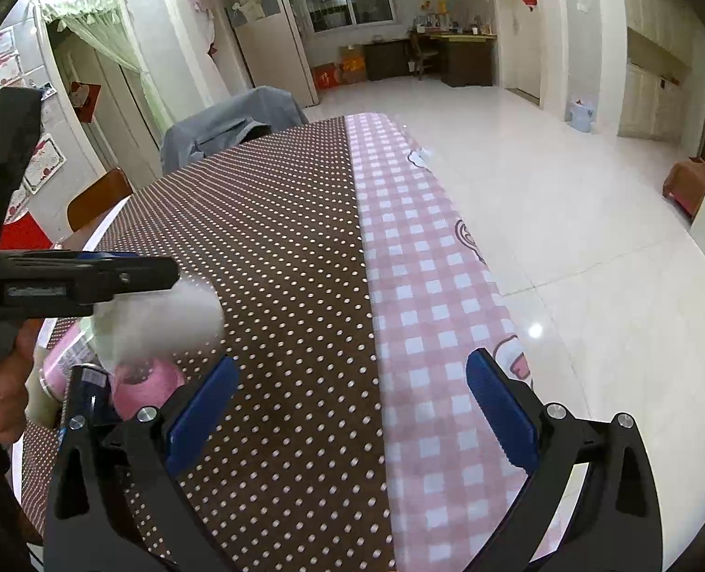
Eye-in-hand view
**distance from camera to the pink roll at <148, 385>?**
approx. 16.9 cm

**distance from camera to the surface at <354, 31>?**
approx. 319.6 cm

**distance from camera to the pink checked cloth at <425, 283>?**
approx. 23.0 cm

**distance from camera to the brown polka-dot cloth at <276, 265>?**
approx. 27.7 cm

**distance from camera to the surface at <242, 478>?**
approx. 15.5 cm

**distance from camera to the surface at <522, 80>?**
approx. 245.0 cm

